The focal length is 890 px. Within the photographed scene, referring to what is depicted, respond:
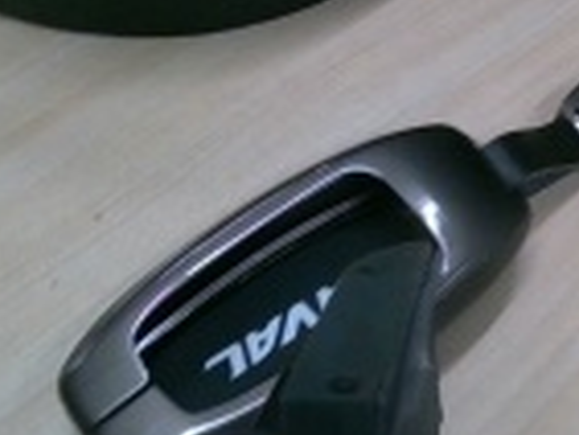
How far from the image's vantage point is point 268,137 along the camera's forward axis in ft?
0.64

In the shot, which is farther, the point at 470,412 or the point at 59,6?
the point at 59,6

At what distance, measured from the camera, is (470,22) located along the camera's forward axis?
0.21 meters

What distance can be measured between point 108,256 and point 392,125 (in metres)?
0.06

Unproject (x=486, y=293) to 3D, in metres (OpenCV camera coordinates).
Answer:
(0.040, 0.015, 0.176)

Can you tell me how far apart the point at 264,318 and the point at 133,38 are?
7.6 centimetres

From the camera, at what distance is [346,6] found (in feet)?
0.70

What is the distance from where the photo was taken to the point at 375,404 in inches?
2.82

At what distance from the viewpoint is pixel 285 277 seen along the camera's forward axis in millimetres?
165

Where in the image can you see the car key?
[310,305]

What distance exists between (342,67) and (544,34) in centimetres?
5.1

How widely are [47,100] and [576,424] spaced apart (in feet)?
0.41

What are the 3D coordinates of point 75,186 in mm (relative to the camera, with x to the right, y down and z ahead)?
(-40, -6, 187)

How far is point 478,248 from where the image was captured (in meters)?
0.16

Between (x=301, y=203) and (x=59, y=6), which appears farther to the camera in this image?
(x=59, y=6)

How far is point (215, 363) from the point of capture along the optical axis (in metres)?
0.16

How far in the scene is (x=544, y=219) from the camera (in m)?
0.18

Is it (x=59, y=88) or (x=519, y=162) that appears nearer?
(x=519, y=162)
